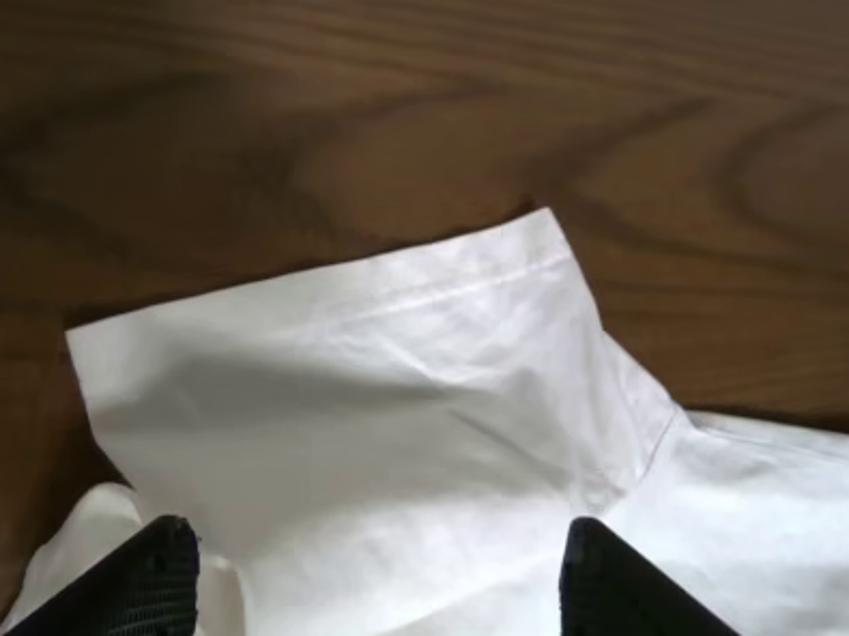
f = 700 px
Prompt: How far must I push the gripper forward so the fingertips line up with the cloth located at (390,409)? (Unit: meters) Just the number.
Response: 0.126

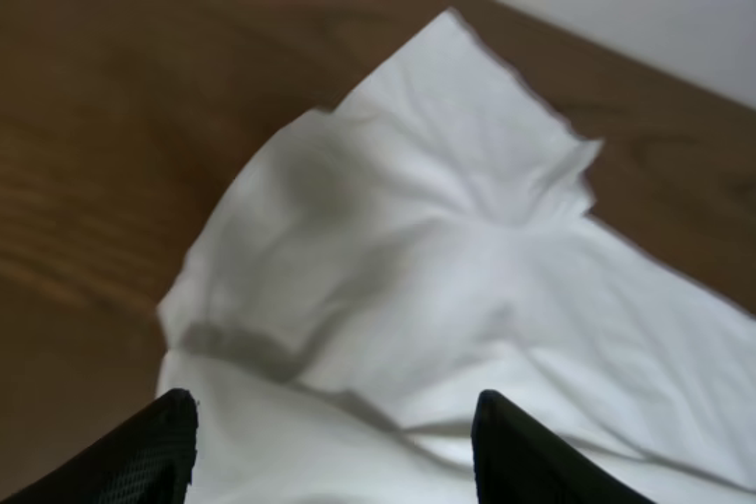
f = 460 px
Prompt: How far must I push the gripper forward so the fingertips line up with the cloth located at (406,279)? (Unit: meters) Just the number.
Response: 0.190

